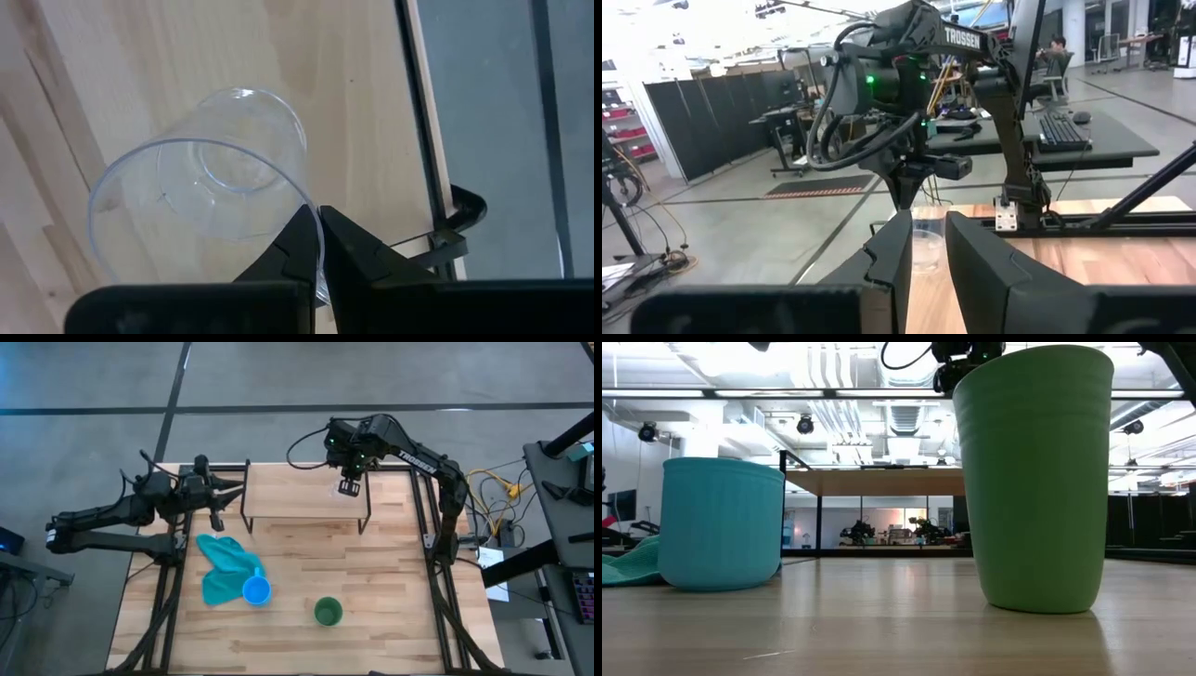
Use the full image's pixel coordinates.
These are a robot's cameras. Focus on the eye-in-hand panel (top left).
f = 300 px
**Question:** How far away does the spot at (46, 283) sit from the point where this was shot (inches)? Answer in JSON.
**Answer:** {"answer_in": 12.6}

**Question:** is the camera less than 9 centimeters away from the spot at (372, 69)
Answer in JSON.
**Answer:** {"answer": false}

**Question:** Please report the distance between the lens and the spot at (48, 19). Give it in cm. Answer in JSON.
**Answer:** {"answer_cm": 16.0}

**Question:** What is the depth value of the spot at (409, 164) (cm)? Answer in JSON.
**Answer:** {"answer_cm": 20.2}

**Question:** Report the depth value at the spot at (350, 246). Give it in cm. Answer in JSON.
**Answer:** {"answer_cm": 7.6}

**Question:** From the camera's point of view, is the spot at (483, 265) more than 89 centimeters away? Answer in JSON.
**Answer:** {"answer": true}

